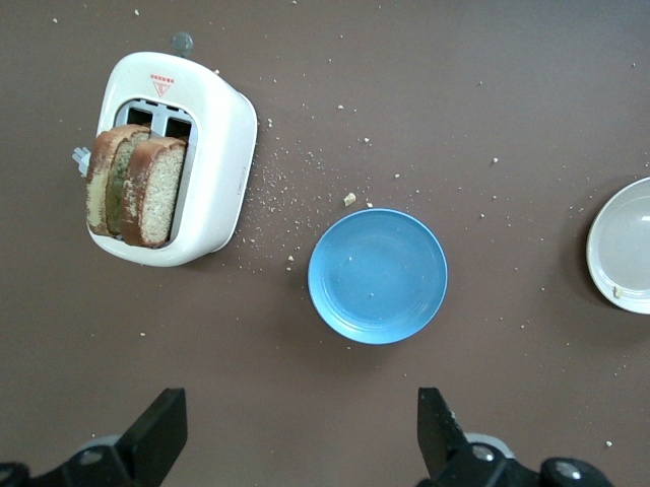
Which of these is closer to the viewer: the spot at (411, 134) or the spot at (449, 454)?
spot at (449, 454)
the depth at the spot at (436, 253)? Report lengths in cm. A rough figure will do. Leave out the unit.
55
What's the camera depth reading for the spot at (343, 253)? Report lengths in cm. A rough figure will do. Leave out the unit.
57
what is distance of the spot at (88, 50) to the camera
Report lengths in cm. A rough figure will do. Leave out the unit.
54
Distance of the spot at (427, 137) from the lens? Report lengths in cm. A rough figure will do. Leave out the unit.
55
